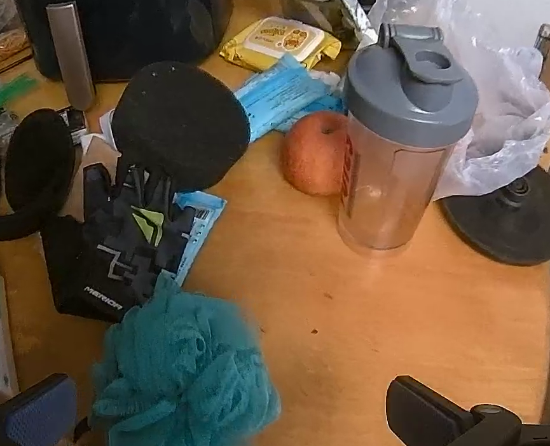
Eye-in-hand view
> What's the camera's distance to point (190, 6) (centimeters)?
It's roughly 49.1 cm from the lens.
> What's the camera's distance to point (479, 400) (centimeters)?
It's roughly 33.2 cm from the lens.
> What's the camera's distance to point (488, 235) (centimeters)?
It's roughly 40.1 cm from the lens.
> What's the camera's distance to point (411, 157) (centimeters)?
It's roughly 29.8 cm from the lens.
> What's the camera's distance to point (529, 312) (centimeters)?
It's roughly 37.6 cm from the lens.
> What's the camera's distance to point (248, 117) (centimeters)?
It's roughly 46.7 cm from the lens.
